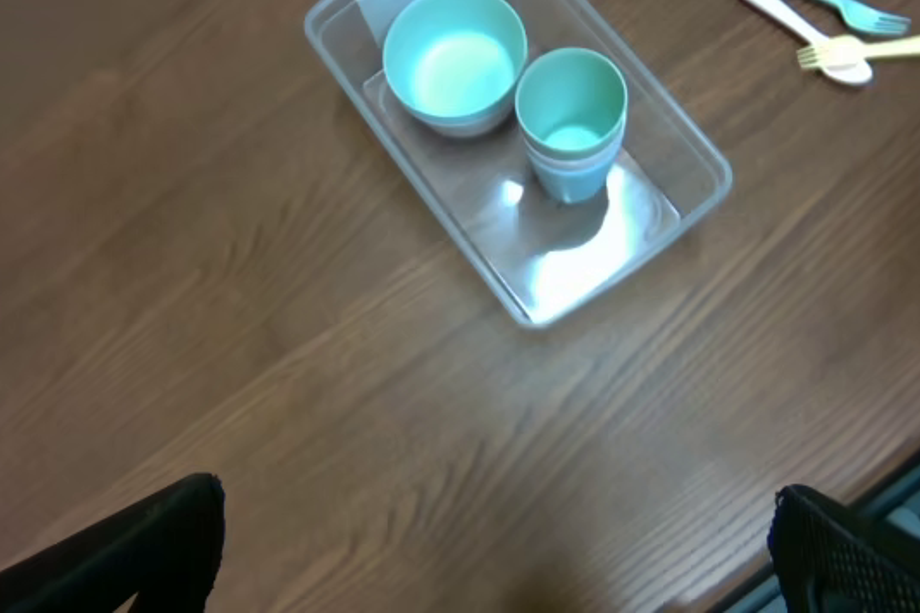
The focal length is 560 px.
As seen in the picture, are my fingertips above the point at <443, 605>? yes
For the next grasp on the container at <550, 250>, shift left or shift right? right
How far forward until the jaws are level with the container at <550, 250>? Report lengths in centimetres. 38.9
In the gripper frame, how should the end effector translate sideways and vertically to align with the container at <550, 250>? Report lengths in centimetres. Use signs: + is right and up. [4.4, -10.1]
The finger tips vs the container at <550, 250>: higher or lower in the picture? lower
